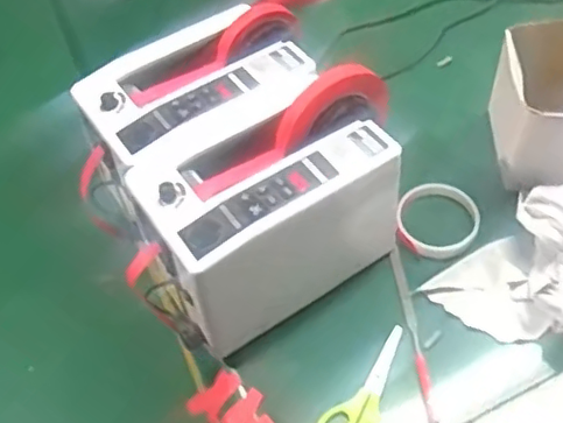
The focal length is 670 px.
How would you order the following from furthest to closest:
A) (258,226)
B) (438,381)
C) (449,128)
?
1. (449,128)
2. (438,381)
3. (258,226)

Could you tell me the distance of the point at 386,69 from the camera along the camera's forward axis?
817 mm

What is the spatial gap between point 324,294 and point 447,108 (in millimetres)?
296

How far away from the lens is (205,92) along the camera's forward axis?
63.6 cm

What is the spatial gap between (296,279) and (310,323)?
45mm

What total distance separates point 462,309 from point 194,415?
265mm

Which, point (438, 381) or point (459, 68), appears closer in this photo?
point (438, 381)

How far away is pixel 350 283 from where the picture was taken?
0.66m

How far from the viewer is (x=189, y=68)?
0.68 meters

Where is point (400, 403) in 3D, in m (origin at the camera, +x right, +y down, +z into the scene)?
(0.101, 0.163, 0.583)

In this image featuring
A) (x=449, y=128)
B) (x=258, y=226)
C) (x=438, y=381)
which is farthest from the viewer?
(x=449, y=128)

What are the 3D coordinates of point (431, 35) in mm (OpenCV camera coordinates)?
(197, -230, 860)

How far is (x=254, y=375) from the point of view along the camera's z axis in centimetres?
60.6

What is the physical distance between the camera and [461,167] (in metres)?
0.76

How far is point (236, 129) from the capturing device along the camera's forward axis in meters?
0.60

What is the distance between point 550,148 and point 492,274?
0.13m

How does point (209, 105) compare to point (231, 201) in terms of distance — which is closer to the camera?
point (231, 201)

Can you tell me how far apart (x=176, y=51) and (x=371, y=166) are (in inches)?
9.87

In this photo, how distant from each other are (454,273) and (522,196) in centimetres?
10.5

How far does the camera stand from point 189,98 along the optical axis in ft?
2.08

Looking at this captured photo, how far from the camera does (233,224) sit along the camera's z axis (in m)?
0.53

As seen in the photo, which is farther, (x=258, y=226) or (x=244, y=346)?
(x=244, y=346)

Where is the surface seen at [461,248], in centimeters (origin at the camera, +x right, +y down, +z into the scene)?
(17.9, 3.7, 67.1)
